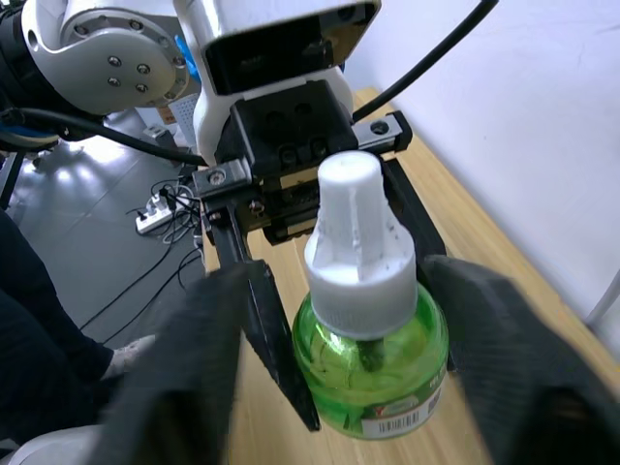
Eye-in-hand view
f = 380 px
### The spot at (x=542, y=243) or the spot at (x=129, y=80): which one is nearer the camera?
spot at (x=129, y=80)

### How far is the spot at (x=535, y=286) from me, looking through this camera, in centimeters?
33.2

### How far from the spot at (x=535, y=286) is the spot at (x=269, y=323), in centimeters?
30.8

